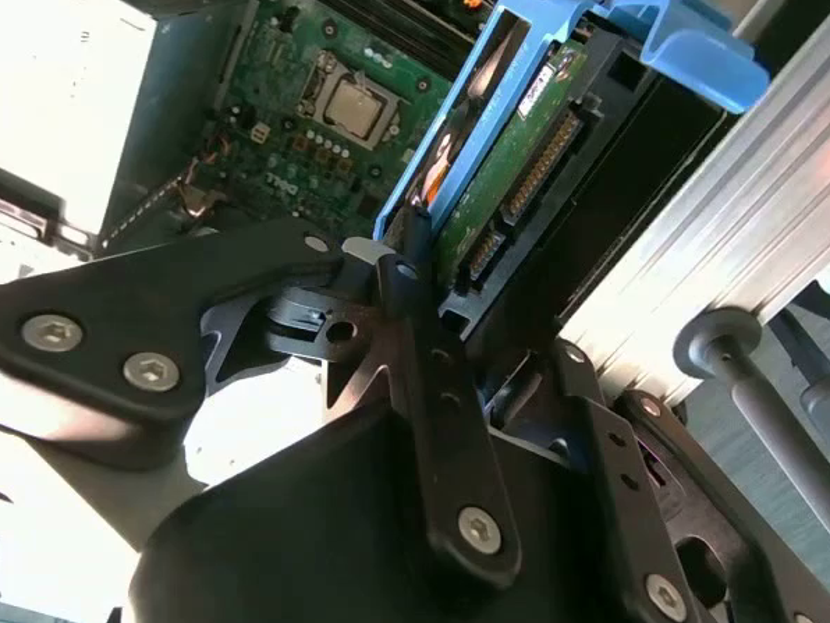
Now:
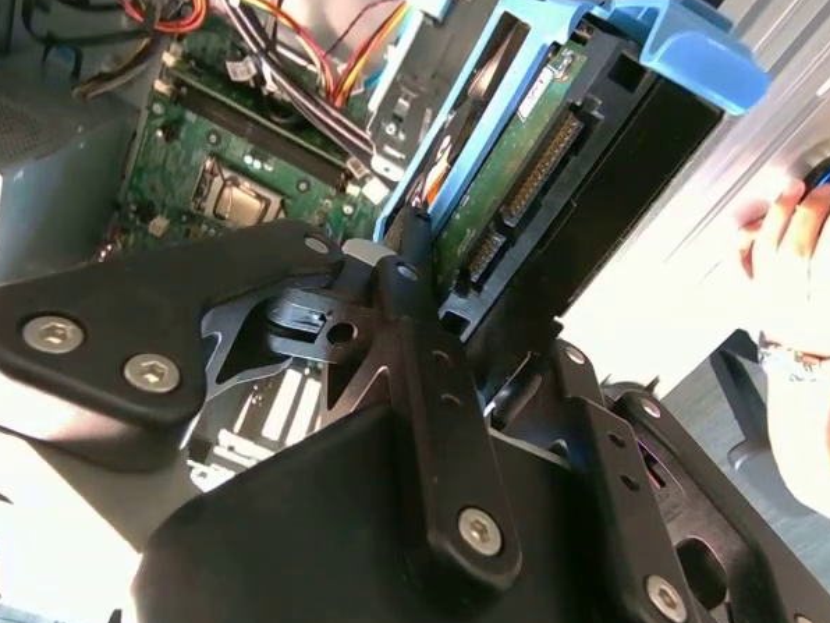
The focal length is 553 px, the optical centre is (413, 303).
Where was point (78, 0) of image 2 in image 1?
out of view
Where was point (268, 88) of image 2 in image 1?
out of view
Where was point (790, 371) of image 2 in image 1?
out of view
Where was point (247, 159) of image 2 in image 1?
[366, 52]
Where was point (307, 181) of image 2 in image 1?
[427, 80]
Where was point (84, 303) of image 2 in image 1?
on the gripper
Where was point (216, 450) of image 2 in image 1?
hidden
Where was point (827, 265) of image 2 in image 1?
out of view
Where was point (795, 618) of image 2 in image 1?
on the gripper
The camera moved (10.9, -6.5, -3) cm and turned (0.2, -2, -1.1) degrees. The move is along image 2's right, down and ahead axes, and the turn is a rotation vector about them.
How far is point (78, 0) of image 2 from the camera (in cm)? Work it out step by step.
Same point in image 1: out of view, so can't triangulate
Depth ≈ 37.8 cm
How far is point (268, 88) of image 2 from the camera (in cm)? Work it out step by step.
Same point in image 1: out of view, so can't triangulate
Depth ≈ 37.2 cm
